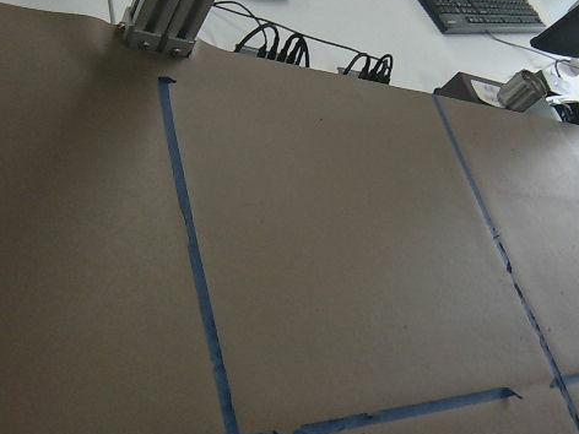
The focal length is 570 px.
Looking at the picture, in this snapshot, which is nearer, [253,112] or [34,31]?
[34,31]

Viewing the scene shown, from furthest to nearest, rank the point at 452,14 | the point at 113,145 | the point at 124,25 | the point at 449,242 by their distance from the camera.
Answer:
the point at 452,14, the point at 449,242, the point at 124,25, the point at 113,145

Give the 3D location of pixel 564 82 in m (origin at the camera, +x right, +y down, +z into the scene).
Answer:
(0.602, -0.294, 1.258)

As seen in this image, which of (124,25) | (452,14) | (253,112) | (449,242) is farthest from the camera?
(452,14)

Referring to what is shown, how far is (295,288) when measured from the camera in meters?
0.502

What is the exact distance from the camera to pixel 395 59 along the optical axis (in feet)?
3.207

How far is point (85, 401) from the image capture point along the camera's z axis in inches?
14.56

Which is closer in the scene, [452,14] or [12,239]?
[12,239]

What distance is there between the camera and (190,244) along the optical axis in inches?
18.49

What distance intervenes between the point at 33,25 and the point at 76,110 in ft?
0.315

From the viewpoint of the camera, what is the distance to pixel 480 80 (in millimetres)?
962

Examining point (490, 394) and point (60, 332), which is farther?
point (490, 394)

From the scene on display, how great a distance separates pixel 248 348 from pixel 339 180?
8.89 inches

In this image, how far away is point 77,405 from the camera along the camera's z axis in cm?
36.7

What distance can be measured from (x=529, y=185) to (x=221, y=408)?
57.2 centimetres

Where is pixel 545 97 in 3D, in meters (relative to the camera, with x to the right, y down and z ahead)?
(0.449, -0.210, 1.011)

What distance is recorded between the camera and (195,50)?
58.8 cm

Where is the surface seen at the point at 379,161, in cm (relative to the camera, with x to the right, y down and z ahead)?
(10.3, -6.4, 65.5)

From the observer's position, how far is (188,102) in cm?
54.8

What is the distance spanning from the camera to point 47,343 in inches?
14.76

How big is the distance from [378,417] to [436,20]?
86.8 cm

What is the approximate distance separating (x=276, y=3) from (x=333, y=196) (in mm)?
435

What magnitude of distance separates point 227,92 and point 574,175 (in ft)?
1.927
